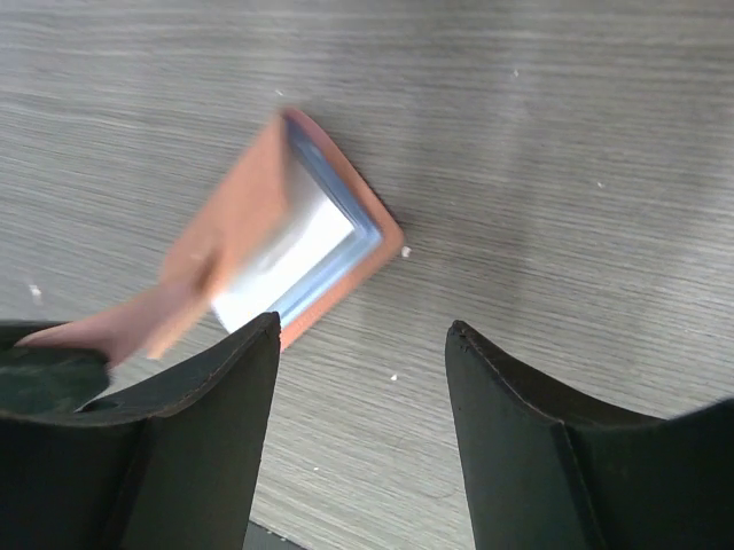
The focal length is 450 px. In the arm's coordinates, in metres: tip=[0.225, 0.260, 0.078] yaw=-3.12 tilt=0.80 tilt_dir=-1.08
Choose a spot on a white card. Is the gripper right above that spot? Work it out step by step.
White card: pixel (288, 261)
Going straight down, the gripper lands at: (419, 293)
Offset right in the image: about -0.064 m
Offset up in the image: about 0.011 m
Image right, in the arm's axes = (cos(yaw), sin(yaw)) = (cos(-3.12), sin(-3.12)) = (-1.000, -0.022)
Image up, in the arm's axes = (-sin(yaw), cos(yaw)) = (0.022, -1.000)
Move = offset right * image right + offset up * image up = -0.064 * (-1.000, -0.022) + 0.011 * (0.022, -1.000) = (0.064, -0.010) m
Target = tip + move = (0.225, 0.260) + (0.064, -0.010) = (0.289, 0.250) m
Distance to move = sqrt(0.064^2 + (-0.010)^2) = 0.065 m
Lined up (within 0.02 m)? 0.065 >= 0.02, so no
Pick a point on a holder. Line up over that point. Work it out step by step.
Holder: pixel (301, 224)
Going straight down, the gripper lands at: (419, 293)
Offset right in the image: about -0.055 m
Offset up in the image: about 0.030 m
Image right, in the arm's axes = (cos(yaw), sin(yaw)) = (cos(-3.12), sin(-3.12)) = (-1.000, -0.022)
Image up, in the arm's axes = (-sin(yaw), cos(yaw)) = (0.022, -1.000)
Move = offset right * image right + offset up * image up = -0.055 * (-1.000, -0.022) + 0.030 * (0.022, -1.000) = (0.056, -0.029) m
Target = tip + move = (0.225, 0.260) + (0.056, -0.029) = (0.281, 0.231) m
Distance to move = sqrt(0.056^2 + (-0.029)^2) = 0.063 m
Lined up before the move (within 0.02 m)? 0.063 >= 0.02, so no
